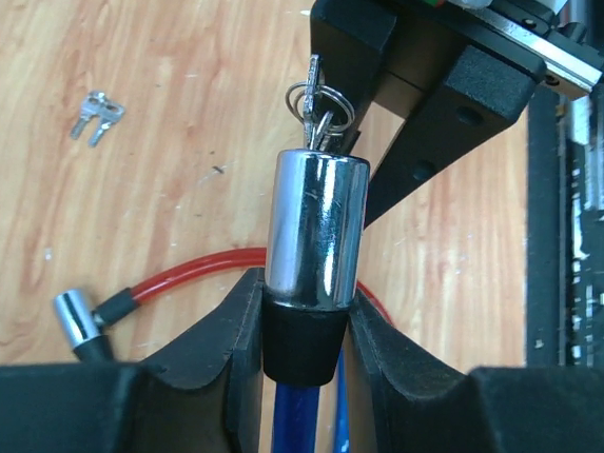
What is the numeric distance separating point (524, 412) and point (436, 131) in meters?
0.11

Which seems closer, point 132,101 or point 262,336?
point 262,336

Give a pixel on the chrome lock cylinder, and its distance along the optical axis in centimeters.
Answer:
[315, 227], 10.8 centimeters

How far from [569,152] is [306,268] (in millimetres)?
308

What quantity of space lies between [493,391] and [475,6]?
0.11 metres

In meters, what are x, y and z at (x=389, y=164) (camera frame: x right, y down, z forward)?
(0.030, -0.021, 0.154)

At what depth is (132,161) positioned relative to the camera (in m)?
0.36

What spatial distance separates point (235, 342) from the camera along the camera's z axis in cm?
9.4

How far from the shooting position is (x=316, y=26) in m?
0.12

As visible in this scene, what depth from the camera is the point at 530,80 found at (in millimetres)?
111

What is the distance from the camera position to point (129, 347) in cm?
32.3

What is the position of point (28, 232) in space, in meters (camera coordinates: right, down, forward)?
(-0.211, 0.005, 0.355)

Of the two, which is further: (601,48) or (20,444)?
(601,48)

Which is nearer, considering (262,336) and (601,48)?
(262,336)

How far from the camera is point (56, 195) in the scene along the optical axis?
0.36 meters

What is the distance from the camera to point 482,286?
0.31 meters

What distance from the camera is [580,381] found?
34mm
